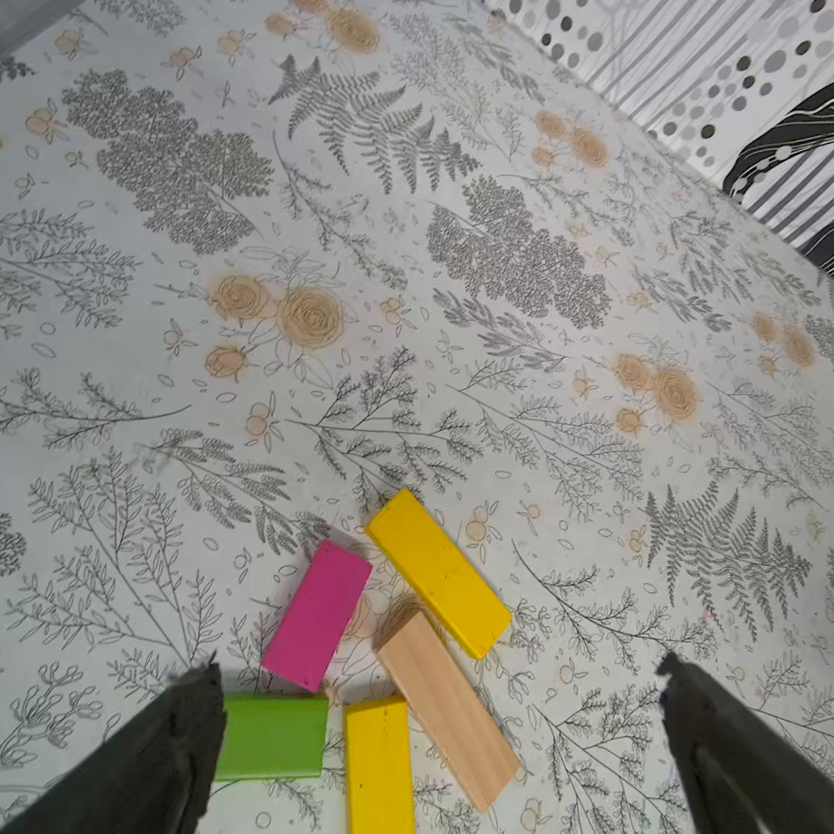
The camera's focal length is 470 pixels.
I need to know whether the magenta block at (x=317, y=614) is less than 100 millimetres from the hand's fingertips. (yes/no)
No.

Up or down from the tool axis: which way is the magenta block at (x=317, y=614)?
Go down.

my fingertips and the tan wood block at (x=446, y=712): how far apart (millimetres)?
It's 169 millimetres.

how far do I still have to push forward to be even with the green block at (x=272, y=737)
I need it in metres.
Approximately 0.066 metres.

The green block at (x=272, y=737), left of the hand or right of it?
For the green block at (x=272, y=737), it's left.

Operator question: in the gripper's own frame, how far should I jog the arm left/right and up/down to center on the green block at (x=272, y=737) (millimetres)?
Go 72 millimetres left and 127 millimetres down.

